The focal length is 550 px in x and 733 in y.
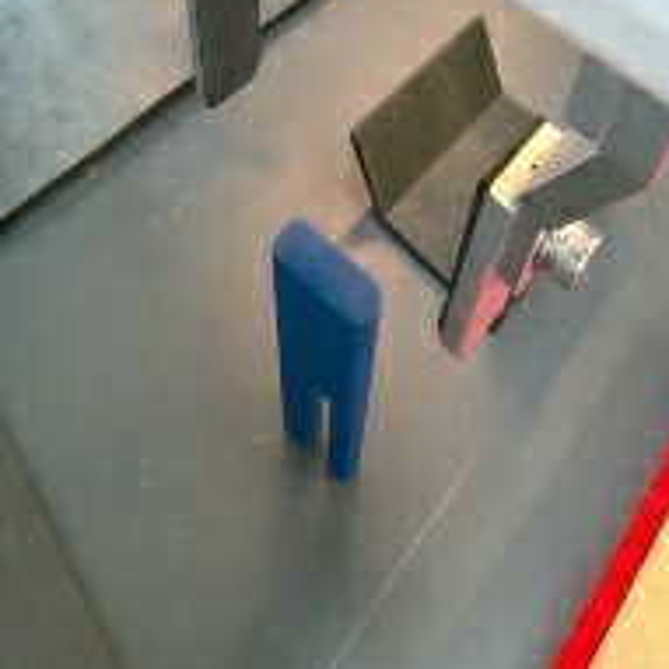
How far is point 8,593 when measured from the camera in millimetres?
200

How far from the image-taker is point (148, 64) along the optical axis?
33.6 centimetres

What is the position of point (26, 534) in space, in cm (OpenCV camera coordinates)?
(-12.8, 6.2, 22.1)

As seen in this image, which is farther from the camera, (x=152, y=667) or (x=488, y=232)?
(x=152, y=667)

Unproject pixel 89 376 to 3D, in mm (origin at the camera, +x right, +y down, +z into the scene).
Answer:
(-124, 16, 270)

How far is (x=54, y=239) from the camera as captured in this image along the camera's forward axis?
0.996 feet

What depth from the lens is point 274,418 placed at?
0.872 ft

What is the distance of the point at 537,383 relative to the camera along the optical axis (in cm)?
28.1

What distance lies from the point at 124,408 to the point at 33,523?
0.056 metres

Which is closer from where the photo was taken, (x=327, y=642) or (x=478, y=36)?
(x=327, y=642)

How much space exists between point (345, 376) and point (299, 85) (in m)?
0.224

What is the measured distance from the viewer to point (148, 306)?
28.9 centimetres

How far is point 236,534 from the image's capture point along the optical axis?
0.243 metres

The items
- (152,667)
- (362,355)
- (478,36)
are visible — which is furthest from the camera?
(478,36)

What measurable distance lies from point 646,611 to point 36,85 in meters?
0.346

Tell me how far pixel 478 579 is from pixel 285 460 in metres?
0.092

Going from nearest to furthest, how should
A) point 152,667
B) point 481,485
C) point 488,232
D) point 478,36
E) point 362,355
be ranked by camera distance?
point 488,232, point 362,355, point 152,667, point 481,485, point 478,36

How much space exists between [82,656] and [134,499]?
0.180ft

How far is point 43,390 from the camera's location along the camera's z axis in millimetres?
266

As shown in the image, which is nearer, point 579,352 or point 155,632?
point 155,632

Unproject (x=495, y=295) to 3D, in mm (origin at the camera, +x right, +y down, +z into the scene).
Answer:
(33, -6, 117)

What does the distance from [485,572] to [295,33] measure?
0.976 ft

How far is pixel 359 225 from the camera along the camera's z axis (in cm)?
31.8
